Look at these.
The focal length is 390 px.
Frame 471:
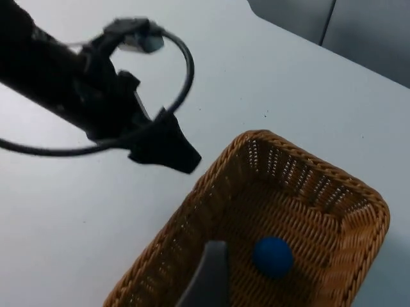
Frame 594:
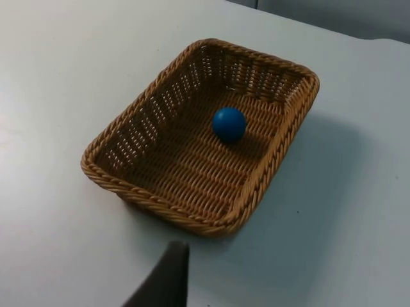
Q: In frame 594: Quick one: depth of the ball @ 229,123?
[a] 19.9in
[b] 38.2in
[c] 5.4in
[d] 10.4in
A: a
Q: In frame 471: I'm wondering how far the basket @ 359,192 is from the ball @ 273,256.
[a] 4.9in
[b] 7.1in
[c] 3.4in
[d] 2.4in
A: a
